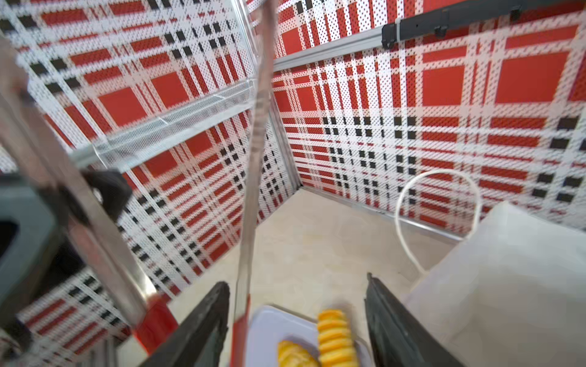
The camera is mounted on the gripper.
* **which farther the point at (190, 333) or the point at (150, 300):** The point at (150, 300).
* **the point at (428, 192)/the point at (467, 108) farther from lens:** The point at (428, 192).
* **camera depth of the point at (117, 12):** 0.46 meters.
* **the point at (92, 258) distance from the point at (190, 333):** 0.07 meters.
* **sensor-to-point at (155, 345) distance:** 0.11 meters.
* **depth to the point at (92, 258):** 0.10 meters.
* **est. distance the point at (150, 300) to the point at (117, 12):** 0.62 meters.
